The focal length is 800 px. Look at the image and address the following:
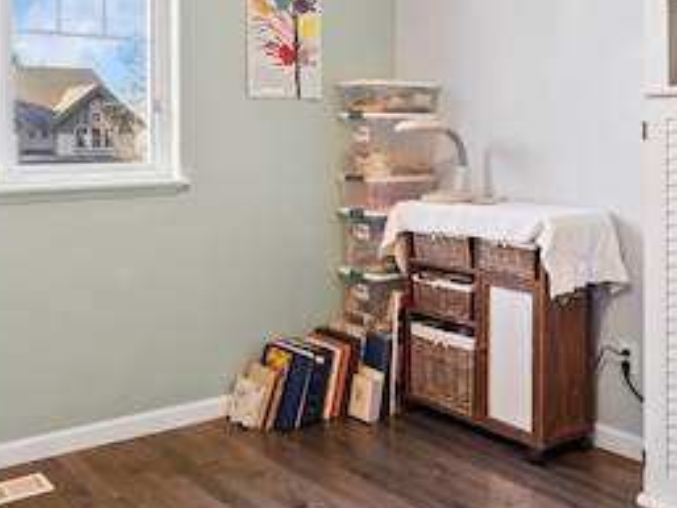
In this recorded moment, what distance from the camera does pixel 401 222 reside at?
358 centimetres

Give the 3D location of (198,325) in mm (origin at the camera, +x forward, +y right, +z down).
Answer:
(3434, -607, 293)

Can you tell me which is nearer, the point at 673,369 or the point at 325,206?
the point at 673,369

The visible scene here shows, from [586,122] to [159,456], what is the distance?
2.12 m

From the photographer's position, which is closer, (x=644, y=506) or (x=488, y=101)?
(x=644, y=506)

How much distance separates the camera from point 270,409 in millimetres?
3468

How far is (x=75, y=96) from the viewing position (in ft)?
9.95

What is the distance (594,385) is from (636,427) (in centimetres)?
20

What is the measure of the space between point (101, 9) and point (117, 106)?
0.40 metres

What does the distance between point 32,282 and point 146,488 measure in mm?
840

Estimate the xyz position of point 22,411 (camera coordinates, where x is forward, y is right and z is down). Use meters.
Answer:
(2.98, -1.19, 0.59)

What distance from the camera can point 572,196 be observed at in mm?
3409

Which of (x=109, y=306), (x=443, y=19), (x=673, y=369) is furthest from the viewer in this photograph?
(x=443, y=19)

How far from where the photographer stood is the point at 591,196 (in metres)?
3.35

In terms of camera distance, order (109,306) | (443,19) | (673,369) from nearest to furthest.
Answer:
(673,369) → (109,306) → (443,19)

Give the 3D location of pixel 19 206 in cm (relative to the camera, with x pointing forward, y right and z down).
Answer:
(285, -119, -17)

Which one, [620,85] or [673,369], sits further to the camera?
[620,85]

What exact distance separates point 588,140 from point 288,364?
59.6 inches

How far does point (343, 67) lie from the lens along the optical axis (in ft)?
12.4

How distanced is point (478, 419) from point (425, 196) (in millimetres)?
955

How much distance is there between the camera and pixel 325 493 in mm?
2919

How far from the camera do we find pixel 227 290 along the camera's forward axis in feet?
11.5

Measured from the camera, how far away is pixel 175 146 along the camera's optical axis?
3281mm
